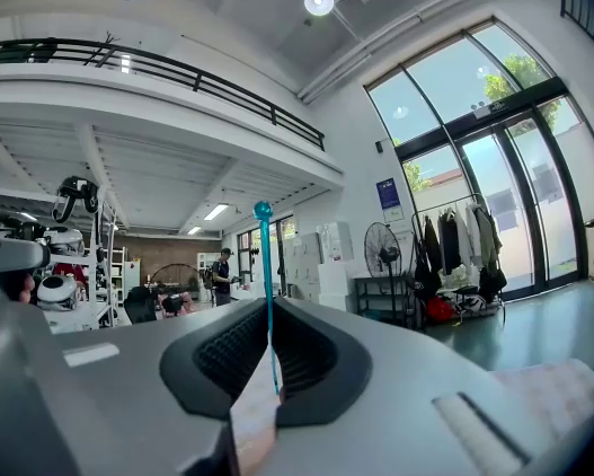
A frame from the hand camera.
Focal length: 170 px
Q: Determine whether point x=235, y=197 is positioned farther from the camera than point x=151, y=87. Return a boolean.
A: True
Q: For point x=222, y=177 and point x=315, y=248, which is farther from the camera?
A: Point x=315, y=248.
Q: Point x=227, y=78 closer than 1.2 meters to the lens? Return a boolean.
A: False
